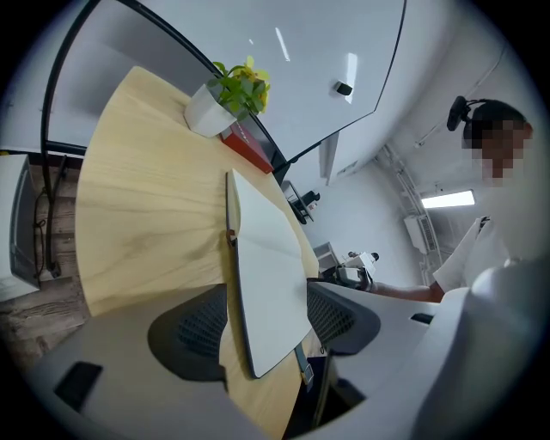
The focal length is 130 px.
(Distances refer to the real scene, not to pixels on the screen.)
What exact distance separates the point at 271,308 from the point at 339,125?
1.159 m

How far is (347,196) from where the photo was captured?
10.766 feet

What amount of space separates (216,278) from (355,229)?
3836 mm

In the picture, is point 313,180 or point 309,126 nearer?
point 309,126

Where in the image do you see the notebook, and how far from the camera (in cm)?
(261, 266), 17.3 cm

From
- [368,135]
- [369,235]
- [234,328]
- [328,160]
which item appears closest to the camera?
[234,328]

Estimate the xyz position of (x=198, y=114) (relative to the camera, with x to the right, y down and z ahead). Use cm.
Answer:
(-12.6, -17.4, 16.3)

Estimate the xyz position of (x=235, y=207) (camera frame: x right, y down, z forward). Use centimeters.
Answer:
(-5.4, -1.7, 17.9)

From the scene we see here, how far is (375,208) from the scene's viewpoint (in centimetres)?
302.9

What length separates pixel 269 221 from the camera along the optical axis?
10.56 inches

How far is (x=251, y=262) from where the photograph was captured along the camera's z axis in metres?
0.158

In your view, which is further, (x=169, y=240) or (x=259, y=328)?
(x=259, y=328)

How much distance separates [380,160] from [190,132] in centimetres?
429.0

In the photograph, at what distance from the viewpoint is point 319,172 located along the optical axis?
2368mm

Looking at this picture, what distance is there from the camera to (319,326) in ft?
0.242

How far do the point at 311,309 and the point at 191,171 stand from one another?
0.196 m

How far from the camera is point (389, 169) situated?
9.151 feet

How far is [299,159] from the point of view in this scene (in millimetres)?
1627
